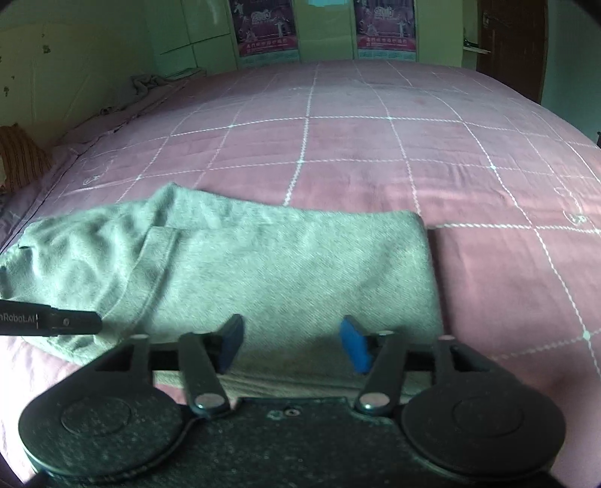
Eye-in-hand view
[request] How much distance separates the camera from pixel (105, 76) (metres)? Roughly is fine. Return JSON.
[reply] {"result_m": 1.04}
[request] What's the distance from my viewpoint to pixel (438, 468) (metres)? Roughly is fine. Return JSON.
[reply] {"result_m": 0.04}
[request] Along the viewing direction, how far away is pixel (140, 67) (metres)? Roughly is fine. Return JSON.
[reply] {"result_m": 1.38}
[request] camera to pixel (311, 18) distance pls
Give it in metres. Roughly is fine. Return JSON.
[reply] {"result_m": 1.20}
